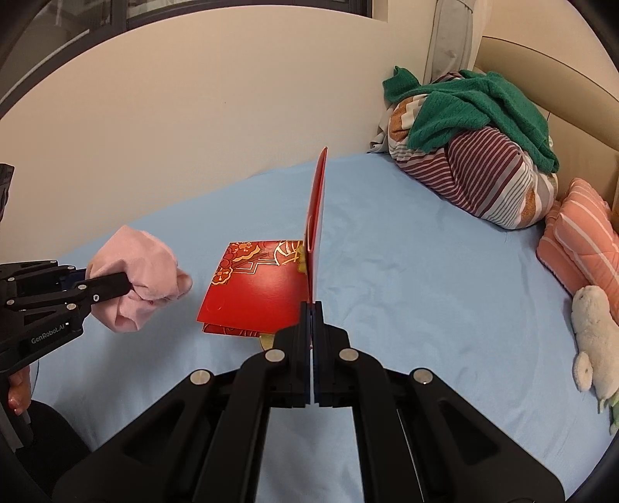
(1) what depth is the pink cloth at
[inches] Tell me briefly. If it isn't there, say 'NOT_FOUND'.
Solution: Maybe 5.5 in.
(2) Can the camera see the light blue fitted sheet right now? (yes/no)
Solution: yes
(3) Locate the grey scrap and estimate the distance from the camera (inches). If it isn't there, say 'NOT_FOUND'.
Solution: NOT_FOUND
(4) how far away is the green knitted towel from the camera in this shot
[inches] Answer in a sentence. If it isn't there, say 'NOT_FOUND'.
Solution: I'd say 15.9 in.
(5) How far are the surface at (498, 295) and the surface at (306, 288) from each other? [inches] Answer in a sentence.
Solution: That's roughly 15.2 in.
